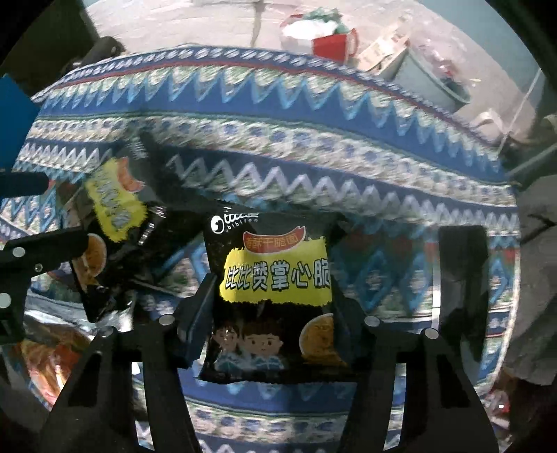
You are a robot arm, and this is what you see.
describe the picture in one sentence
A wide-angle view of a round table with a patterned cloth, where black gripper fingers are on either side of a shiny packet, with a similar packet to the left and a dark rectangular object to the right.
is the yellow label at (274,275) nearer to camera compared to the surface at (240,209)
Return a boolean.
True
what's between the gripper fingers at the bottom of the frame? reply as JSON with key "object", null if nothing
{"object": "black packet with a yellow label"}
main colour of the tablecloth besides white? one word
Blue
